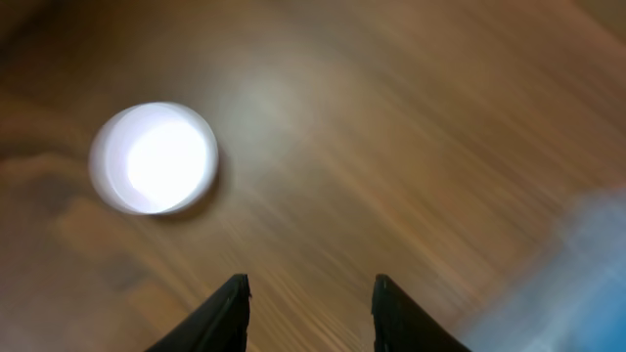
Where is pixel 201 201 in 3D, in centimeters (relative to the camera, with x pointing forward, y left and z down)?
(37.9, 13.4, 3.0)

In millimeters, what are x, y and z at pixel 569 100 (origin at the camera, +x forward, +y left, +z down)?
(404, -330, -99)

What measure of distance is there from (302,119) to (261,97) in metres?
0.059

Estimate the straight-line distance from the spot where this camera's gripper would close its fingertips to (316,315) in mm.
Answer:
297

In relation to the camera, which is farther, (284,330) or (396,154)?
(396,154)

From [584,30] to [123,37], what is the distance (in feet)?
1.978

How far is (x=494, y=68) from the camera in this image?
1.339 ft

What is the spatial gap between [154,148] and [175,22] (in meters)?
0.169

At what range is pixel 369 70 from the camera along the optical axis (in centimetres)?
40.5

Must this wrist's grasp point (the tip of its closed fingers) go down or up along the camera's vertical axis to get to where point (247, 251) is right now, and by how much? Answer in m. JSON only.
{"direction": "down", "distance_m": 0.054}

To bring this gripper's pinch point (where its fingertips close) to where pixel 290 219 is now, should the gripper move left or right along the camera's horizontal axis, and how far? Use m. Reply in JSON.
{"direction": "left", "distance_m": 0.027}

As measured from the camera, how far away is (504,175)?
39.0cm

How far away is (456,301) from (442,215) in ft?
0.331

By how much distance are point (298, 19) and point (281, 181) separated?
0.214 metres

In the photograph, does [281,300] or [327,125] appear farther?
[327,125]

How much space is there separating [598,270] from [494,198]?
5.80 inches

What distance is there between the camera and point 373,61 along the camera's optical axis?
407 millimetres

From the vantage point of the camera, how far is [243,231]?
0.375m

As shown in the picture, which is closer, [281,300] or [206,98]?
[281,300]

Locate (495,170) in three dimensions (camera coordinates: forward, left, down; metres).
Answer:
(0.391, -0.225, -0.008)

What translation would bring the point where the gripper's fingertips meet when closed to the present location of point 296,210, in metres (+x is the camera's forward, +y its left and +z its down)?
(0.285, 0.019, 0.007)

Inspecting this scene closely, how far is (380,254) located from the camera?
0.375 metres

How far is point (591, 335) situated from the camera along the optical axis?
364 mm

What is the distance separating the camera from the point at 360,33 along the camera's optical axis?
411 mm

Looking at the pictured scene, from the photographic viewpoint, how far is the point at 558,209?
38.5cm
